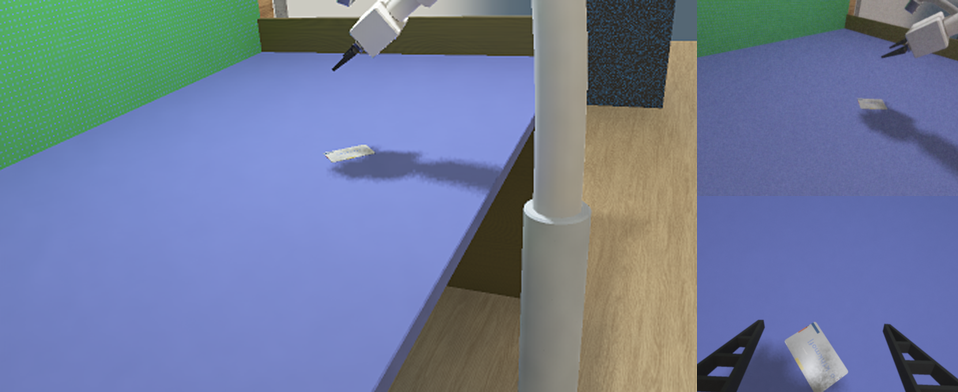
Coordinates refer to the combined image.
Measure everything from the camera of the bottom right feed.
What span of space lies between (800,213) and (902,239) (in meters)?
0.204

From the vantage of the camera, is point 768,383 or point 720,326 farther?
point 720,326

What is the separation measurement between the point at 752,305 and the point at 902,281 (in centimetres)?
25.2

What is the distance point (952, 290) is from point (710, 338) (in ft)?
1.295

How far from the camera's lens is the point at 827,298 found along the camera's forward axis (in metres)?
0.298

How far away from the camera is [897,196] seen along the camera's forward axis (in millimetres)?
411

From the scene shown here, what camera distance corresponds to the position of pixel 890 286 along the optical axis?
1.054 feet

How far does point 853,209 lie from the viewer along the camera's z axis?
381mm

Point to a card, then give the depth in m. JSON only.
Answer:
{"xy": [816, 358], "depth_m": 0.259}

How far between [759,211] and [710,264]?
0.452 feet

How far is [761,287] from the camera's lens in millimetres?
291

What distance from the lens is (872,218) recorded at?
378 mm

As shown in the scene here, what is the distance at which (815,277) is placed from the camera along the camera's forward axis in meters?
0.311

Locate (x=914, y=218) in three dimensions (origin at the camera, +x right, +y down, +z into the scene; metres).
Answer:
(0.177, -0.156, 0.392)

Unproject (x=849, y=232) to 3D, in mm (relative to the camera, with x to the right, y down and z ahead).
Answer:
(41, -116, 357)

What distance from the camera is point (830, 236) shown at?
34.8 centimetres
